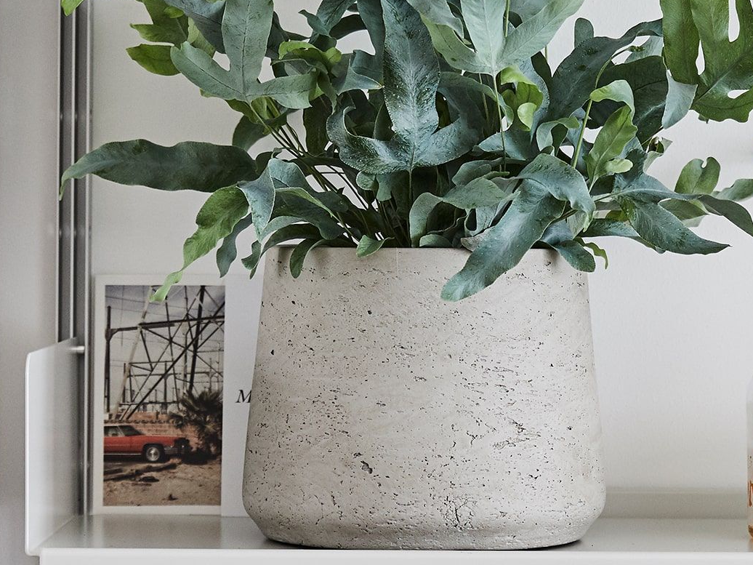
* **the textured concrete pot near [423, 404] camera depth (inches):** 29.6
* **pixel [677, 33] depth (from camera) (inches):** 29.5
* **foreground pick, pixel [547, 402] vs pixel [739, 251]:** pixel [547, 402]
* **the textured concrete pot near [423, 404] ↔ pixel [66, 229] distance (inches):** 10.8
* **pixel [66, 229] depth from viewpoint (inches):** 35.7
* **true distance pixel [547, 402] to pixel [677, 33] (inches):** 7.5
